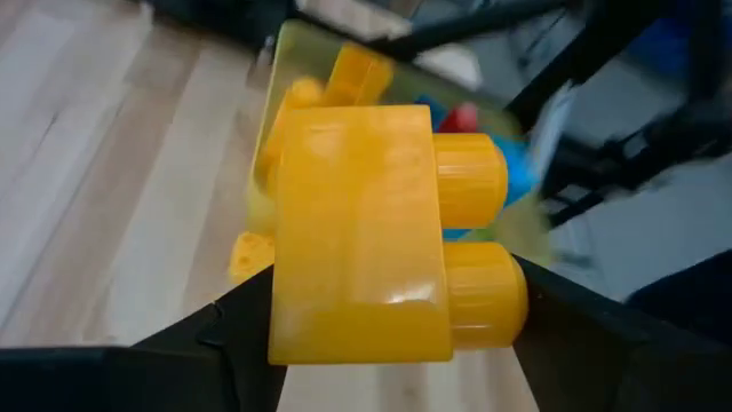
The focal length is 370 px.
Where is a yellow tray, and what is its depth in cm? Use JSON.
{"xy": [309, 46], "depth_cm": 33.1}
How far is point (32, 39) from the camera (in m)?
0.274
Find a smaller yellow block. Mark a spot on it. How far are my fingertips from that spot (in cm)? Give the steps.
Where the fingertips would meet: at (402, 274), depth ≈ 11.0 cm
Smaller yellow block: at (361, 74), depth ≈ 30.4 cm
Ahead = object depth - fingertip depth = 30.4 - 11.0 = 19.4 cm
Right of the fingertips ≈ -1.5 cm
Down from the fingertips ≈ -12.9 cm
Total distance = √(ahead² + right² + down²) = √(19.4² + (-1.5)² + (-12.9)²) = 23.3 cm
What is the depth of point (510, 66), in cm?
269.5
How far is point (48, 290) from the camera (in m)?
0.202
